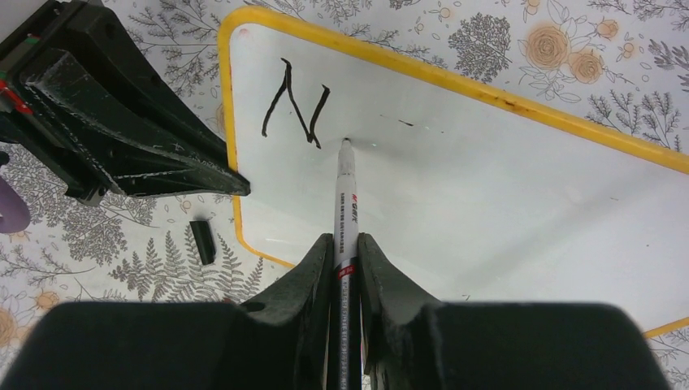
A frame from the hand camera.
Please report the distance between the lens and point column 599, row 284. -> about 21.1 centimeters
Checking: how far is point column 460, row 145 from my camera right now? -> about 16.6 centimeters
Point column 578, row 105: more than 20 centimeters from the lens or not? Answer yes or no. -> yes
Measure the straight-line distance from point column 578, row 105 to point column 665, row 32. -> about 10.0 centimeters
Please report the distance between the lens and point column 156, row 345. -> about 3.1 centimeters
